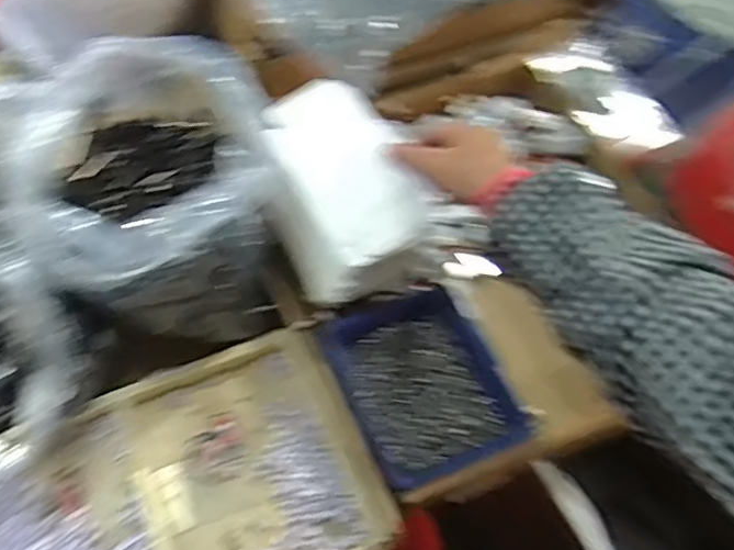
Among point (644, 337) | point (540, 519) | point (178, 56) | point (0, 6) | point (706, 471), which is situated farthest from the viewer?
point (540, 519)

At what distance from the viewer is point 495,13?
2.769ft

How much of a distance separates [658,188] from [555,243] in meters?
0.294

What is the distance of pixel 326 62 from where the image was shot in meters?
0.605

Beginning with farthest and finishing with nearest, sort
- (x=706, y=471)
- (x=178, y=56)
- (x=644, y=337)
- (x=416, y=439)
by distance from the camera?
(x=416, y=439) → (x=178, y=56) → (x=644, y=337) → (x=706, y=471)

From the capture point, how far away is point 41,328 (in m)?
0.507

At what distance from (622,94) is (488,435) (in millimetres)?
388

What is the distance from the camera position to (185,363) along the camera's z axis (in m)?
0.581

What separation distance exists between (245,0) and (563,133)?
348mm

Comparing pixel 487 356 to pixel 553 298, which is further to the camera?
pixel 487 356

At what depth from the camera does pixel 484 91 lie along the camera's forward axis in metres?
0.731

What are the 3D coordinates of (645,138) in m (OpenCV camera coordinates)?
(0.281, -0.144, 0.747)

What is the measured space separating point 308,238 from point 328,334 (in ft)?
0.282

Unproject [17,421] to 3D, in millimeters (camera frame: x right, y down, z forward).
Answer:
(-285, 120, 505)

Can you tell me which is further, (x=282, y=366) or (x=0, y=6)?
(x=0, y=6)

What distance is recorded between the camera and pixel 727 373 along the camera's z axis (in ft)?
1.251

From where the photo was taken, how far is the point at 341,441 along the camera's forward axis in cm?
55.7

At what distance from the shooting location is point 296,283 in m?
0.601

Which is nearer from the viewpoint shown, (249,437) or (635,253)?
(635,253)

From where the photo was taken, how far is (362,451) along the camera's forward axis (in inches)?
21.35

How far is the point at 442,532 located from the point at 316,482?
416mm

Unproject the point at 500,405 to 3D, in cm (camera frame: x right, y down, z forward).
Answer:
(10.3, 10.5, 58.3)

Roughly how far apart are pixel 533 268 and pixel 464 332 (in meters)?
0.143
